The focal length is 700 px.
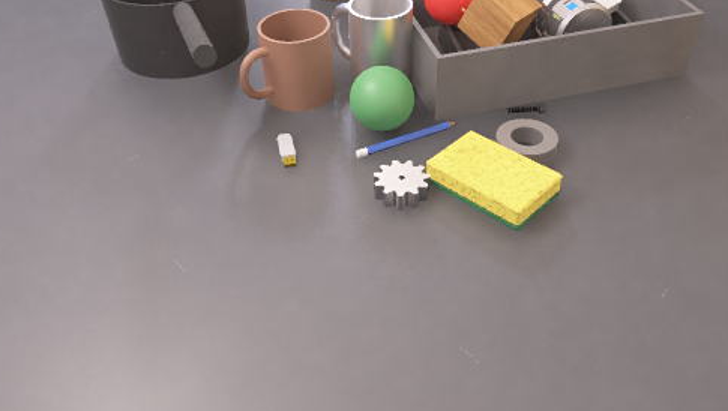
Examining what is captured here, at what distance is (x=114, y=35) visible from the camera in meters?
0.830

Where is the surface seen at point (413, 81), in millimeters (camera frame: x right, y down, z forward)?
(56, -141, 801)

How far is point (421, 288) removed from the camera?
22.68 inches

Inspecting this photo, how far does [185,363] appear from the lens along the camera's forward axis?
0.527m

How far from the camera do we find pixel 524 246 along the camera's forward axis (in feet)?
1.996

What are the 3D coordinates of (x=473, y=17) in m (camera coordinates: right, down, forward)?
(0.119, -0.206, 0.769)

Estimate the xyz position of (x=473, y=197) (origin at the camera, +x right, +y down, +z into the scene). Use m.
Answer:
(0.099, -0.008, 0.638)

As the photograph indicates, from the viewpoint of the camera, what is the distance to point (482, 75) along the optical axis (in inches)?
28.77

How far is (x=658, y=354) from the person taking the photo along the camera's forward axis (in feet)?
1.713

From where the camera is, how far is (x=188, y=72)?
32.68 inches

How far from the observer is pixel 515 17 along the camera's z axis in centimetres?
74.0

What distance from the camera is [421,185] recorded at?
64.6 centimetres
